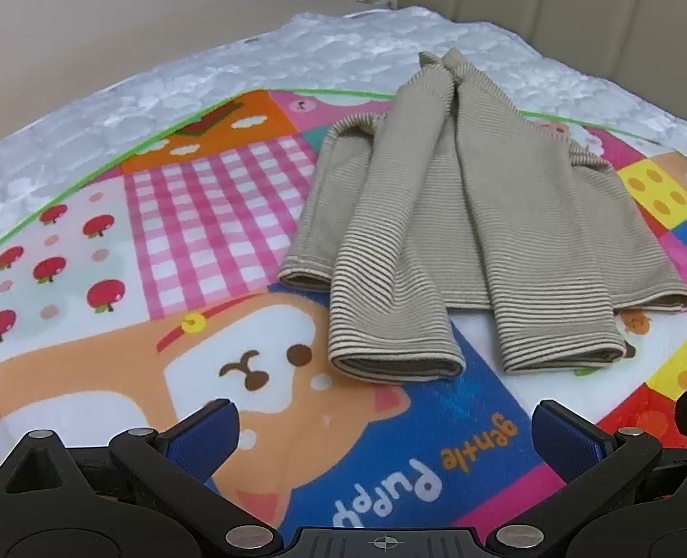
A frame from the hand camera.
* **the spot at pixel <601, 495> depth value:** 0.065m
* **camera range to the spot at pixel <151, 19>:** 1.297m
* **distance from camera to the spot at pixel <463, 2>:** 0.835m
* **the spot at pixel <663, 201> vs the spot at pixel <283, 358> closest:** the spot at pixel <283, 358>
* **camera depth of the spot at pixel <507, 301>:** 0.299m
